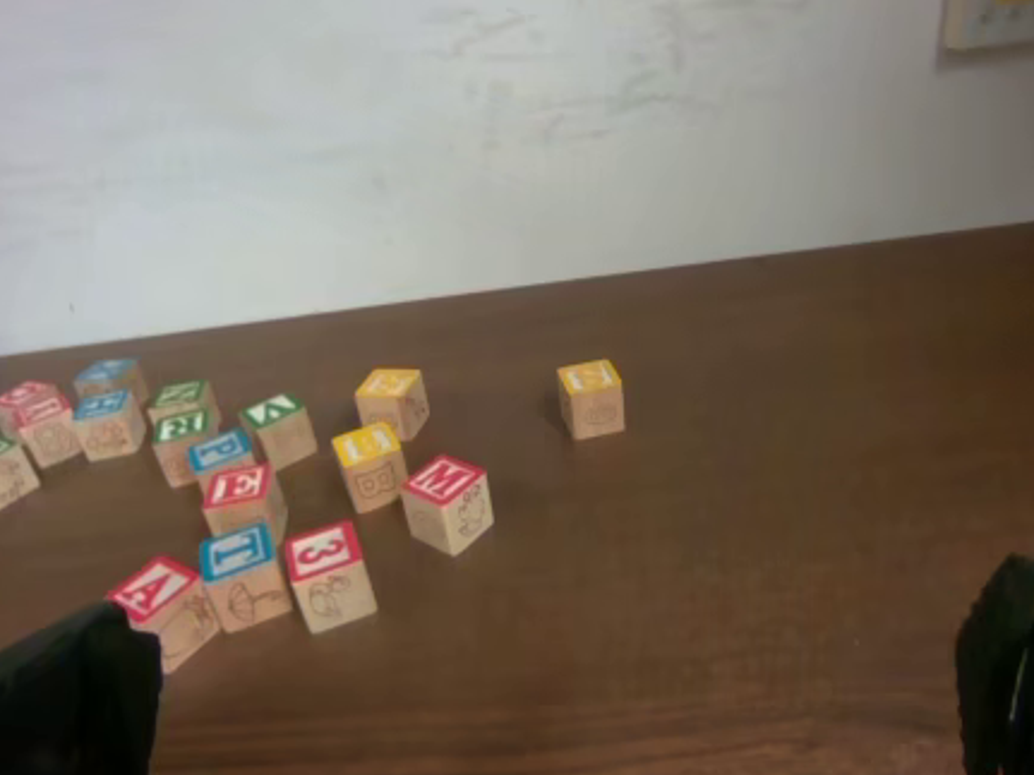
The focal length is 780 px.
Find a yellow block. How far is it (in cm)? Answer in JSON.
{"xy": [363, 445], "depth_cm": 40.0}
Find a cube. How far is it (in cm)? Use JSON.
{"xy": [245, 584], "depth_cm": 32.8}
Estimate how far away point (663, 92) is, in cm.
56.2
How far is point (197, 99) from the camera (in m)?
0.55
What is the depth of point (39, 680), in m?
0.08
